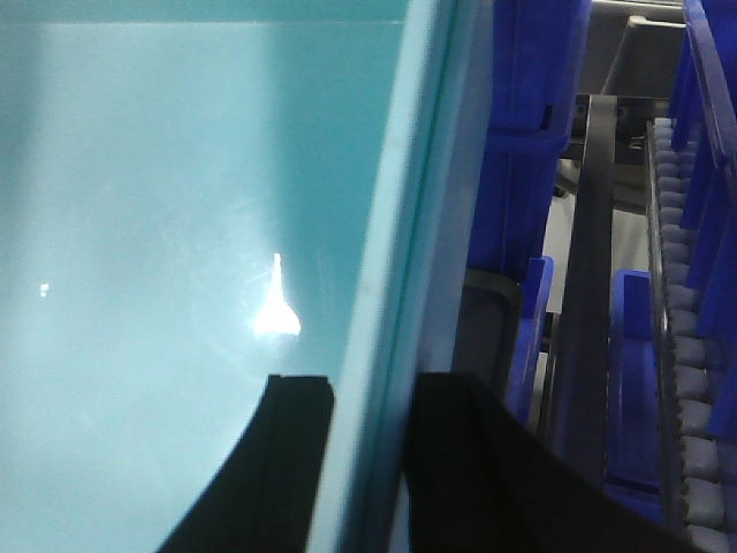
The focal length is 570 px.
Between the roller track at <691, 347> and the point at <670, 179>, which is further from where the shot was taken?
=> point at <670, 179>
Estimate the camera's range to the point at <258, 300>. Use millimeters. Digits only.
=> 209
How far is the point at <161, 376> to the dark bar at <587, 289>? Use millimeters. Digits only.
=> 413
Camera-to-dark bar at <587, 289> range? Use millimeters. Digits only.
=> 517
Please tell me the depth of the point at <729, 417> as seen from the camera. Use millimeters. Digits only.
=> 382
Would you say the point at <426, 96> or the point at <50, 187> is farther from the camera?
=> point at <50, 187>
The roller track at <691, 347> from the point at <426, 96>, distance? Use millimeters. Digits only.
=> 445
